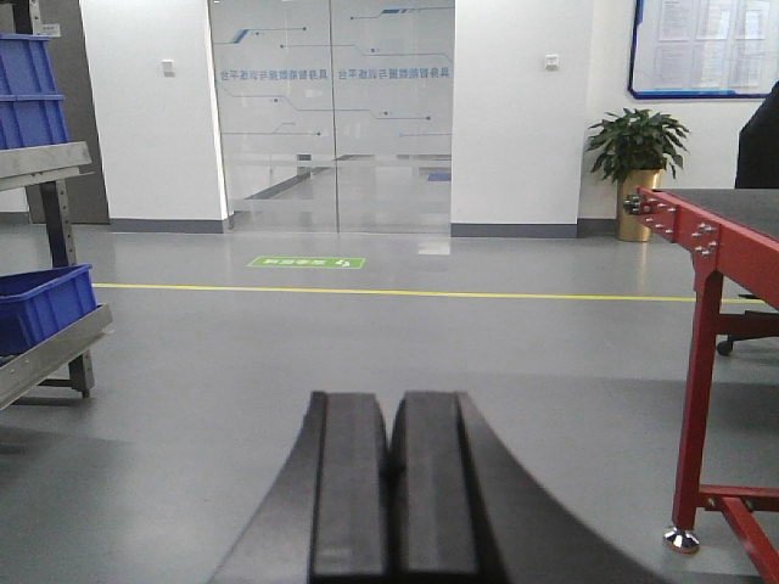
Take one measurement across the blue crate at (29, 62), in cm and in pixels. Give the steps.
Physical size ~ 16.5 cm
Edges: (29, 35), (29, 94)
Size in the image = 94 - 35 = 59 px
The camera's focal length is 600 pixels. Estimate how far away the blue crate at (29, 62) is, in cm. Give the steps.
Distance = focal length * physical size / size in the image = 600 * 16.5 / 59 = 167.8 cm
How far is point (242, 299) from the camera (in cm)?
320.8
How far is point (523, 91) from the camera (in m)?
4.332
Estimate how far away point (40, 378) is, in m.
1.674
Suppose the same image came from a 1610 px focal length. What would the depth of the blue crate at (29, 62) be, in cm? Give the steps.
Distance = focal length * physical size / size in the image = 1610 * 16.5 / 59 = 450.3 cm
